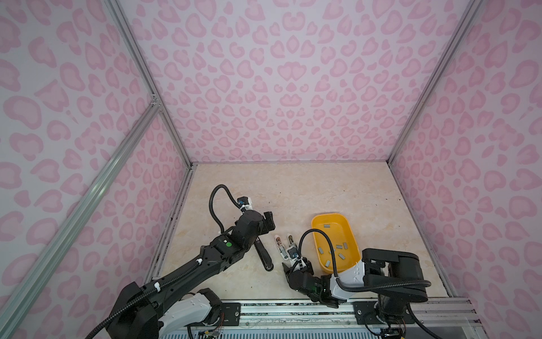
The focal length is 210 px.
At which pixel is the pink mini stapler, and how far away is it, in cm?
(277, 238), 86.9 cm
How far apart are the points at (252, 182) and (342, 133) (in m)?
0.553
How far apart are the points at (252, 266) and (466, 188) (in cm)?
87.6
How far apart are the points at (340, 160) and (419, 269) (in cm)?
86.0
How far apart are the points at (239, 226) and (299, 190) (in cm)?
55.7
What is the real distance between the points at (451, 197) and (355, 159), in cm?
51.6
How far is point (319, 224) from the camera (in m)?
0.963
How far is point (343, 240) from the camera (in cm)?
92.8
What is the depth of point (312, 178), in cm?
116.7
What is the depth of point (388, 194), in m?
1.093
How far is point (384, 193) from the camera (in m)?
1.096
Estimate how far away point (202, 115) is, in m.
1.038
